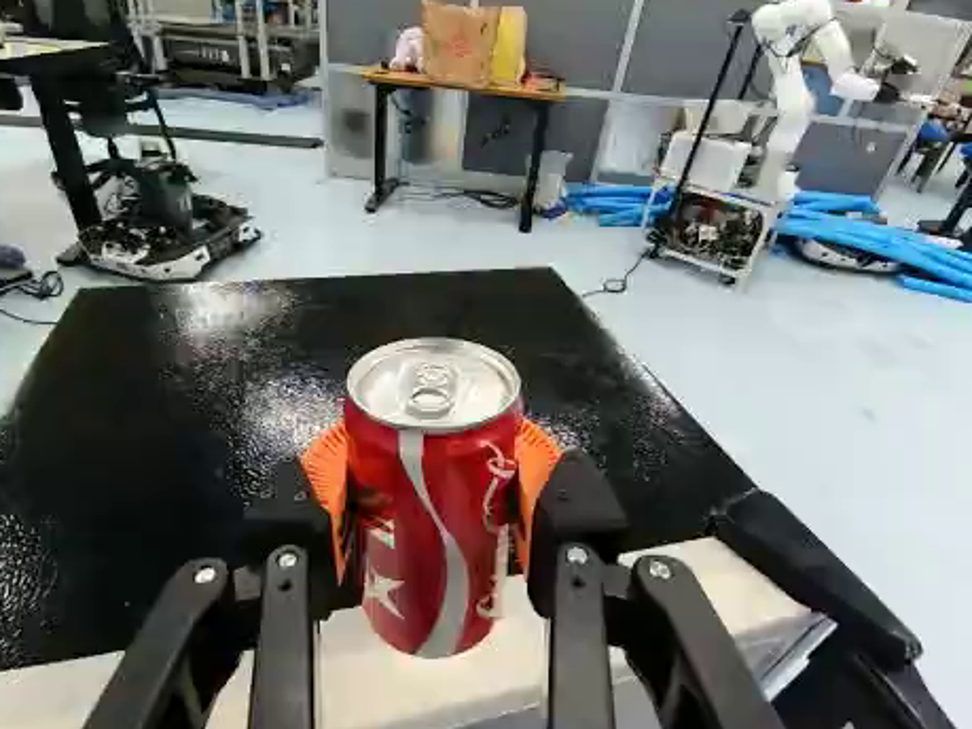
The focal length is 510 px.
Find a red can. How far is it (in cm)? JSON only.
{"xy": [424, 552], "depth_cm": 16.7}
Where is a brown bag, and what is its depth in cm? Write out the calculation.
Position in the image: (458, 32)
Edge pixels: (424, 39), (491, 47)
Apparent size = √((491 − 424)² + (47 − 39)²) = 67 px
Real size ≈ 29.8 cm
Distance from the camera = focal length × real size / apparent size = 510 × 29.8 / 67 = 226.8 cm
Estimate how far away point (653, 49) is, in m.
2.696
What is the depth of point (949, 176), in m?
4.857
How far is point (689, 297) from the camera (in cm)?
234.1
